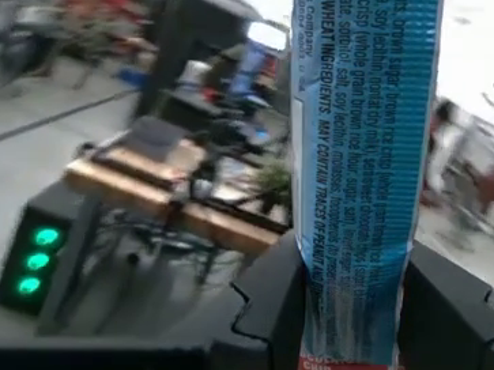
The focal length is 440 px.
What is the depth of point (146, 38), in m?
4.883
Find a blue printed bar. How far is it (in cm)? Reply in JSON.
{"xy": [365, 133], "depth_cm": 7.4}
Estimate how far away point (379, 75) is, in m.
0.070
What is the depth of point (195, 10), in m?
3.312
